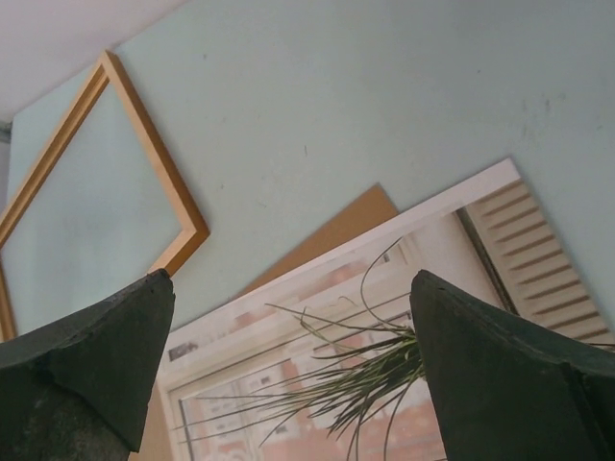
Input: what is distance of pixel (x=483, y=138) to the camera
[centimetres] A rough figure will do.
Output: 29 cm, roughly.
Input: What's the distance from my viewpoint to pixel (x=60, y=333) (centimetres)? A rough figure will do.
Output: Estimated at 9 cm.
Input: Depth estimate for pixel (x=440, y=199), please. [centimetres] A rough figure will do.
Output: It's about 30 cm away.
Input: Say how much deeper pixel (x=488, y=301) sits than pixel (x=96, y=312). [centimetres] A rough figure will do.
Output: 18 cm farther.
